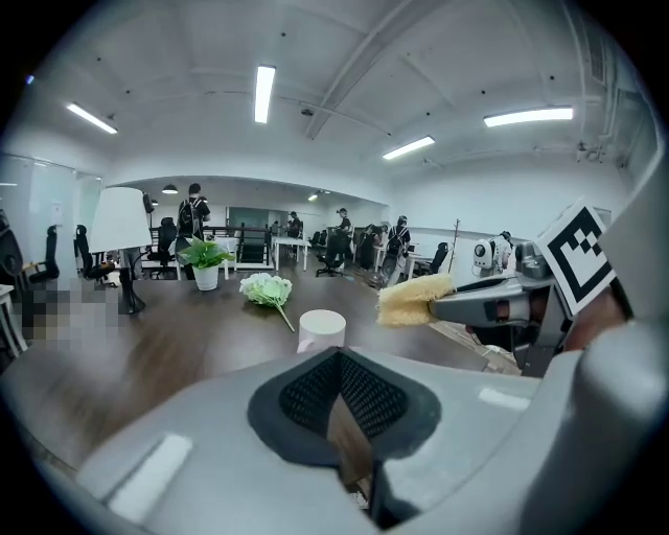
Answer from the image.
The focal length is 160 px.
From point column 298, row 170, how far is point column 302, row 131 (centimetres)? approx. 95.0 cm
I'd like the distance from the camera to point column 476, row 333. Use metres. approx. 0.127 m
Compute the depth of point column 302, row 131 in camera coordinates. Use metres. approx. 2.874 m
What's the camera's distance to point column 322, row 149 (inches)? approx. 129.1 in
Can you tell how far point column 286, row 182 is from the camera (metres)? approx. 3.256 m
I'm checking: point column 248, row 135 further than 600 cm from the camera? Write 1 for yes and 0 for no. 0
